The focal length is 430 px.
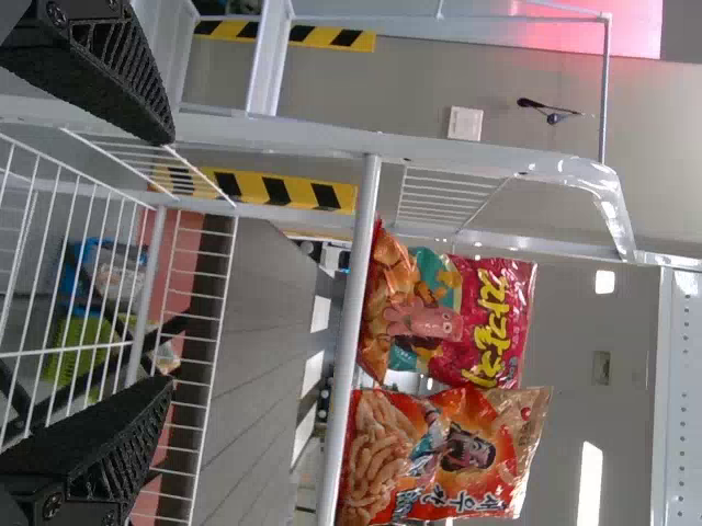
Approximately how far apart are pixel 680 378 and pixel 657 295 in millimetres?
96

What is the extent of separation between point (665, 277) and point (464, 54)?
142.7cm

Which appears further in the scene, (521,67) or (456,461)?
(521,67)

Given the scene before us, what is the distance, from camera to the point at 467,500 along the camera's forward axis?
1.433ft

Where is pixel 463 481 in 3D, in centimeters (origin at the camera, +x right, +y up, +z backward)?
(11.5, -22.7, -43.6)

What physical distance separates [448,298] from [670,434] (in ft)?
0.95

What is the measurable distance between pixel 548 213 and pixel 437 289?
1.27 meters

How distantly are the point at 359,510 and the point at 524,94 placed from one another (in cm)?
163.3

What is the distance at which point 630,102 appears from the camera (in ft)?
5.26

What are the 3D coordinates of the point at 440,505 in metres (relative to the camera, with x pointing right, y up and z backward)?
(0.091, -0.249, -0.429)

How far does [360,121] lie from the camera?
167.6cm

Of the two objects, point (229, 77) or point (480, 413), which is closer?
point (480, 413)

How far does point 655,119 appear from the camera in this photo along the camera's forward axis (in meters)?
1.58

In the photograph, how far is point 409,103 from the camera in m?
1.66

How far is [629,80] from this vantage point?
63.65 inches

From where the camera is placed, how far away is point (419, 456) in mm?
419

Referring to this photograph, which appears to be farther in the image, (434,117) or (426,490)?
(434,117)

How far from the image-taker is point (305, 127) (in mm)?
288

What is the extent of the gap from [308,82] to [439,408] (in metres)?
1.55

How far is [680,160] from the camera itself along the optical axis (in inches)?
60.76

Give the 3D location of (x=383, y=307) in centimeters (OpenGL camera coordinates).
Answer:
(3.3, -4.9, -43.2)
